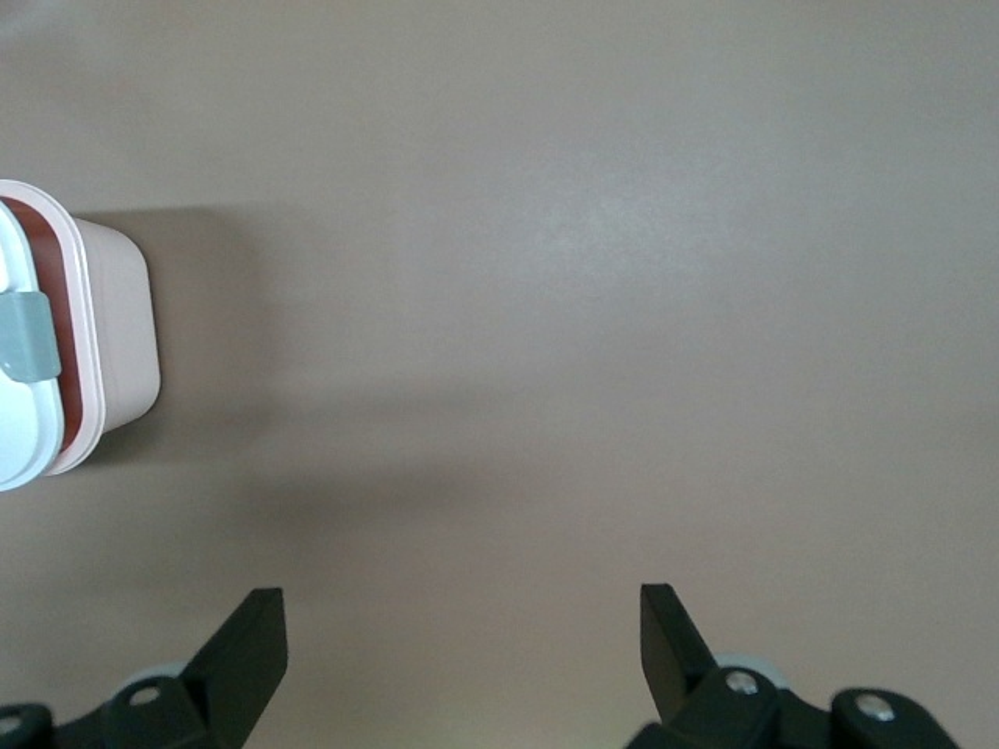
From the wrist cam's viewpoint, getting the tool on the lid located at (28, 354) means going up.
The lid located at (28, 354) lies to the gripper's left.
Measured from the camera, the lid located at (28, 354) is 44.4 centimetres away.
